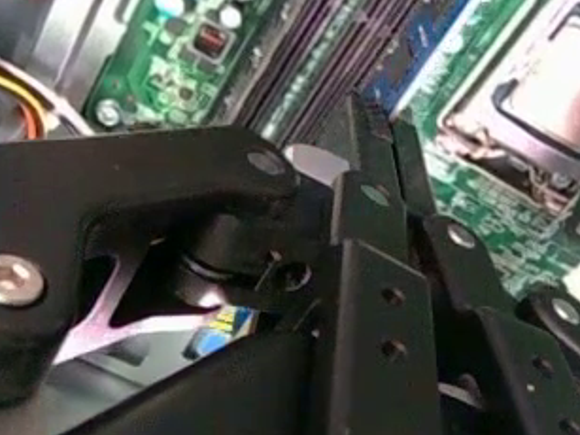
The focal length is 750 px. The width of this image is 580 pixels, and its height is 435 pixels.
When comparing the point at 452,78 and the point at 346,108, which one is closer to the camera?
the point at 346,108

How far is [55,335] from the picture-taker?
7.5 centimetres

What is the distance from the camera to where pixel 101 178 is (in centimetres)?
9.7

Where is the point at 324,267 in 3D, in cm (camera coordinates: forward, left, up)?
(10.3, -0.5, -0.7)

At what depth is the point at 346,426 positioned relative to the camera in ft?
0.235

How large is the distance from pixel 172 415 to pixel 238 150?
0.054 m

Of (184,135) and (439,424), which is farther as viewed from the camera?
(184,135)

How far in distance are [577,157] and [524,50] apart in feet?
0.129

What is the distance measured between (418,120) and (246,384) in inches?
6.18

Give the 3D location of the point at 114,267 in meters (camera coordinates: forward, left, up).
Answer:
(0.102, 0.024, -0.007)

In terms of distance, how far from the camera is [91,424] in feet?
0.230

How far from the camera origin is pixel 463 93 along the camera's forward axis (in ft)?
0.707

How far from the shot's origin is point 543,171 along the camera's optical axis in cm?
22.7

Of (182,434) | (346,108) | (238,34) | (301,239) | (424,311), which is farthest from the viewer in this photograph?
(238,34)

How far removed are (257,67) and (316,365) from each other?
13.1cm

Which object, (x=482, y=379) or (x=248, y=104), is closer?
(x=482, y=379)

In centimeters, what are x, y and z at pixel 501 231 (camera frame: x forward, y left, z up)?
(24.5, -7.0, -0.5)

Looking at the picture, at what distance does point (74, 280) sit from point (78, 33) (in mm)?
156

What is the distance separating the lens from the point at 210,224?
0.361ft

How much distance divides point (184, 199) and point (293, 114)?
123 millimetres

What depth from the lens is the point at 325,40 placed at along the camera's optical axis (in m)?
0.211

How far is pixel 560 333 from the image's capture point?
115 millimetres

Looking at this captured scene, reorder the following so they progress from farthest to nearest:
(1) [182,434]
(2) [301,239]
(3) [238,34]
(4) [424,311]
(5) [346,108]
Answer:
(3) [238,34], (5) [346,108], (2) [301,239], (4) [424,311], (1) [182,434]
